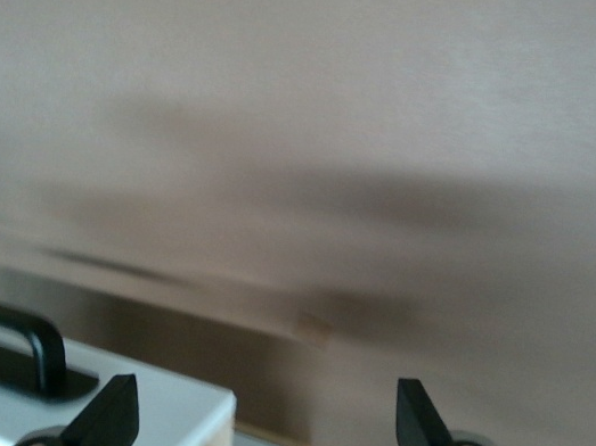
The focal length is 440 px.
Is the point at (319, 437) less than 10 inches from the camera? (yes/no) Answer: No
depth check: the point at (120, 3) beyond the point at (544, 172)? (yes/no) Answer: Yes
How far off is the point at (230, 270) from the point at (377, 285)? Report lengths in inches. Tell me briefly. Answer: Looks like 4.5 inches.
